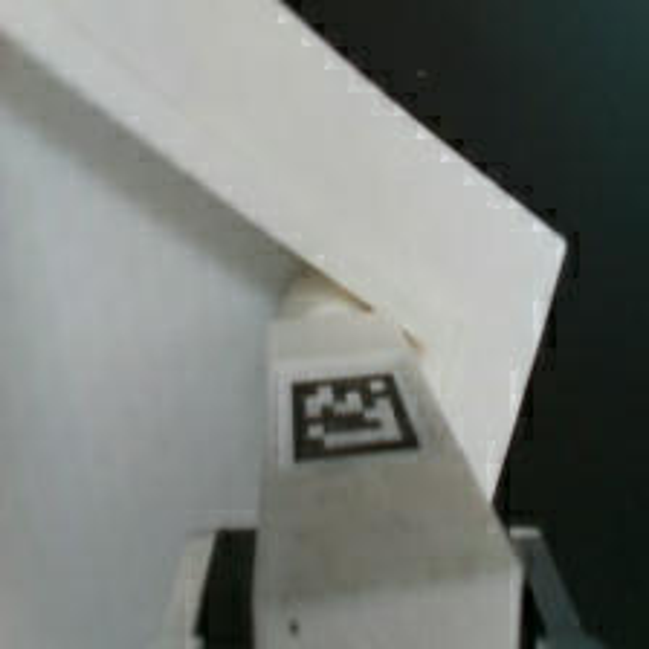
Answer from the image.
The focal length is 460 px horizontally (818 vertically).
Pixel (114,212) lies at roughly 13.0cm from the camera.
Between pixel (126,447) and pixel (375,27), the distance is 10.3cm.
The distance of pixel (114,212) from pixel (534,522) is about 14.7cm.
